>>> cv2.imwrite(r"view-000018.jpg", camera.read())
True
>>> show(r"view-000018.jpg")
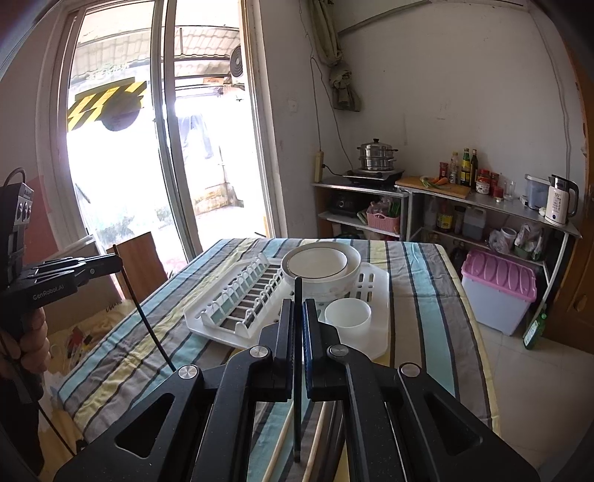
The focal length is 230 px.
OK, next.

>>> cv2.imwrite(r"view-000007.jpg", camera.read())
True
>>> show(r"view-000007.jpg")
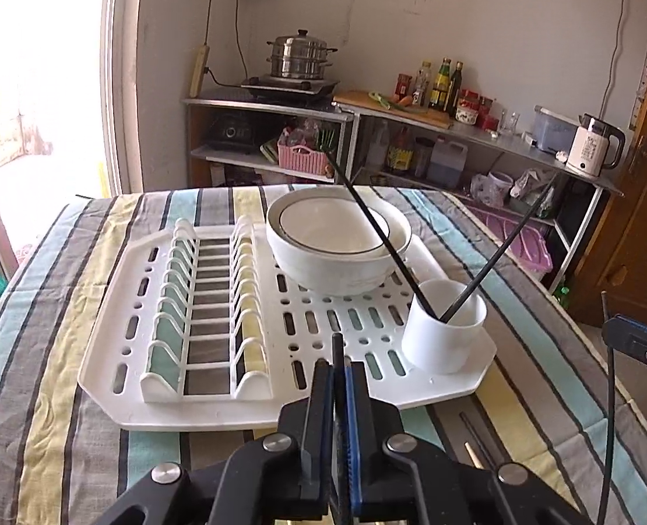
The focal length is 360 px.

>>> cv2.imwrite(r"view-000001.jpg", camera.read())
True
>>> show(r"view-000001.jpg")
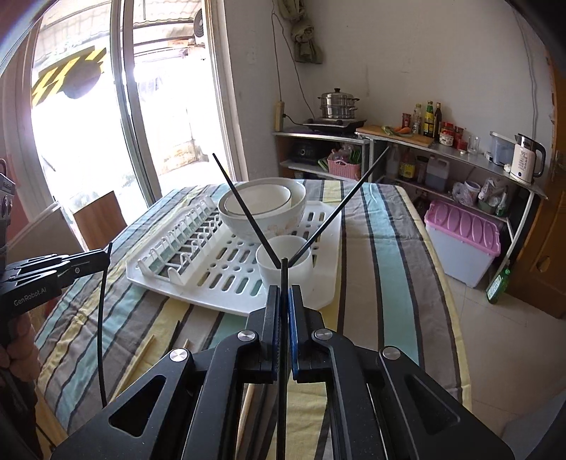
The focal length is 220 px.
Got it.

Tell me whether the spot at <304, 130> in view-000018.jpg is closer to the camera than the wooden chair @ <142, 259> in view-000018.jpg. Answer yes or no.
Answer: No.
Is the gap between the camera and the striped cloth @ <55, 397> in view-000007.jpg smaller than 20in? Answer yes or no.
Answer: Yes.
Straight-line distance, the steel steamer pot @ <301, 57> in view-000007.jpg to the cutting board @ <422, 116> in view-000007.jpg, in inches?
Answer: Estimated: 22.2in.
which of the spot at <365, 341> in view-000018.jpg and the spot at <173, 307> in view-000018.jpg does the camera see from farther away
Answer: The spot at <173, 307> in view-000018.jpg, it's more distant.
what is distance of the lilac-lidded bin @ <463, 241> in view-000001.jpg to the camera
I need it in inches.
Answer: That's 34.4in.
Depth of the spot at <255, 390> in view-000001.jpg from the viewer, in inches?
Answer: I'd say 7.4in.
